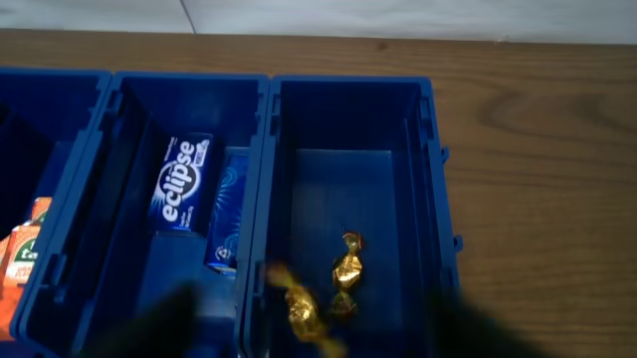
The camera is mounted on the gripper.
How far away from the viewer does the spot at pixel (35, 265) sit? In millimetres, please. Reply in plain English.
The z-distance from the camera to the spot at pixel (35, 265) is 154 mm.
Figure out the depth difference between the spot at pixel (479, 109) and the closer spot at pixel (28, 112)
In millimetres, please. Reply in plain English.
Behind the spot at pixel (28, 112), at a greater camera distance, sits the spot at pixel (479, 109), by 56 mm.
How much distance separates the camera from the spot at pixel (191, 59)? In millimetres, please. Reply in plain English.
The camera sees the spot at pixel (191, 59) at a depth of 321 mm.
